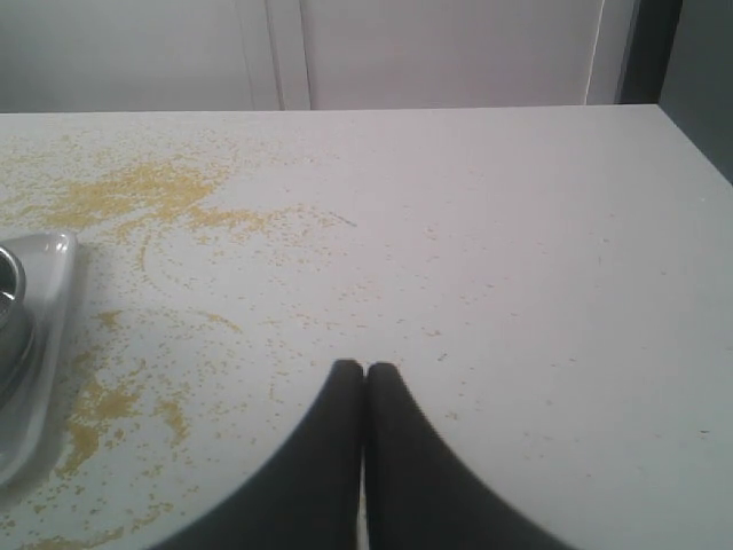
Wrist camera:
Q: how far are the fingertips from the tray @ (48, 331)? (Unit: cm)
Looks like 35.0 centimeters.
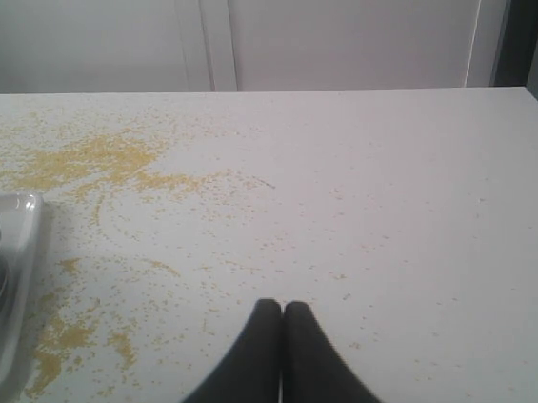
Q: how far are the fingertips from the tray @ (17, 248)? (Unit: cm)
Looks like 38.7 centimeters.
